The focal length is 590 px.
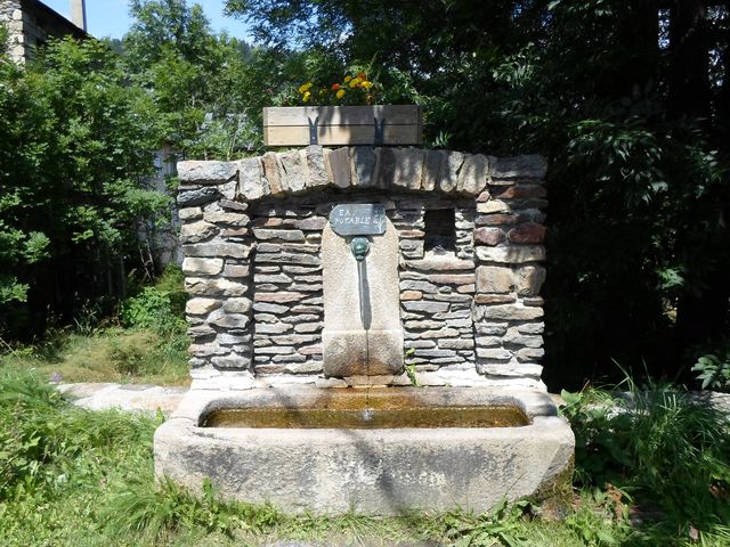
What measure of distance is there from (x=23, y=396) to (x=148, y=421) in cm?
82

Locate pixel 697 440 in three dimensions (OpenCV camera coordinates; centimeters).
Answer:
(175, 88, 309)

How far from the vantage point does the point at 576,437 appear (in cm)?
314

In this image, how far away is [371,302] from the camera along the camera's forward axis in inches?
149

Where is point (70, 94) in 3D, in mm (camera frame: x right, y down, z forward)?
(-3244, -1977, 6449)

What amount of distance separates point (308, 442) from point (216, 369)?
1.34m

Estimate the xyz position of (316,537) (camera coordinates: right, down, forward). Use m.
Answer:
(-0.22, 1.18, 2.61)

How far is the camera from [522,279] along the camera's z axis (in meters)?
3.67

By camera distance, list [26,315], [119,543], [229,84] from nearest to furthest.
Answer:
[119,543] → [26,315] → [229,84]

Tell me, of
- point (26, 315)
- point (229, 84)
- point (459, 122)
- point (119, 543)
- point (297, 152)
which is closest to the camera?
point (119, 543)

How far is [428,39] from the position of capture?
4.97 metres

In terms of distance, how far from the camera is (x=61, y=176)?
6219 millimetres

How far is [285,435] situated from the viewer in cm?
268

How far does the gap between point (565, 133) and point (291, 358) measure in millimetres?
2409

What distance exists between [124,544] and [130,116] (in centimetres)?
559

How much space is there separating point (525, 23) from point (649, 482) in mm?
3484

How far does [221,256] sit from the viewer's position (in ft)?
12.1

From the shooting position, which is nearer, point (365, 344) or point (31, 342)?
point (365, 344)

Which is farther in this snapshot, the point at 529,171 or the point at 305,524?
the point at 529,171

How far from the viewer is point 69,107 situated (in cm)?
643

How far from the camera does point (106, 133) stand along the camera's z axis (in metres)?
6.75

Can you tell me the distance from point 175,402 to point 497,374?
2.15 meters
